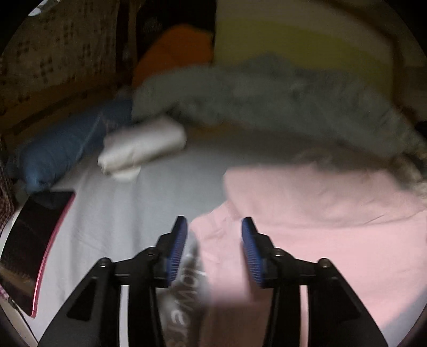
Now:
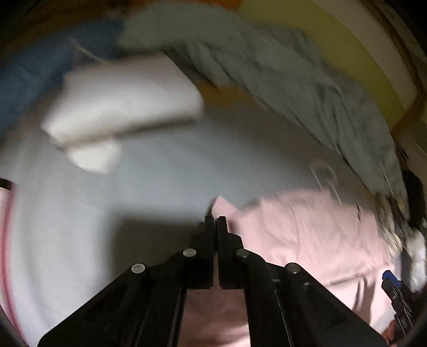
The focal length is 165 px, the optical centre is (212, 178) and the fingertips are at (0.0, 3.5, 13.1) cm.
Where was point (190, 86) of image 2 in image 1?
[177, 127]
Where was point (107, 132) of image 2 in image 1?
[132, 162]
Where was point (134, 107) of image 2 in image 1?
[145, 146]
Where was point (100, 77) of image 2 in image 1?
[124, 135]
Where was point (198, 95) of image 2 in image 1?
[183, 130]
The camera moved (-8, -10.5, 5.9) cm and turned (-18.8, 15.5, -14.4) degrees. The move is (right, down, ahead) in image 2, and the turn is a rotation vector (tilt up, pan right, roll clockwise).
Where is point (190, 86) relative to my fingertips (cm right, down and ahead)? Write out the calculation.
Match in image 1: (177, 127)
Lens distortion: too large to triangulate
Estimated depth ≈ 17.1 cm
Right of the camera ≈ -2.6 cm
Down from the camera ≈ -10.7 cm
From the fingertips = (right, down, depth) - fingertips = (-2.6, -10.7, 17.1) - (0.0, 3.5, 13.1) = (-2.6, -14.2, 4.0) cm
If I closed now, would that point be between the fingertips? no
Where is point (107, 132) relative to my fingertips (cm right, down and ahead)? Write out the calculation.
Match in image 1: (132, 162)
Lens distortion: large, but it mostly cancels out here
Corrected for the turn = (132, 162) rotated by (18.8, -15.5, 14.4) degrees = (68, 59)
Parallax in y = 59 - 132 = -73 px
Pixels from centre = 59 - 178 = -119 px
Depth = (focal length · move down - pixels from centre · move ahead) / parallax = (165 · (-10.5) - (-119) · 5.9) / (-73) = (-1732.5 - (-702.1)) / (-73) = -1030.4 / (-73) = 14.1 cm
Right of the camera ≈ -10.9 cm
Down from the camera ≈ -4.7 cm
From the fingertips = (right, down, depth) - fingertips = (-10.9, -4.7, 14.1) - (0.0, 3.5, 13.1) = (-10.9, -8.2, 1.0) cm
If I closed now, would that point be between the fingertips? no
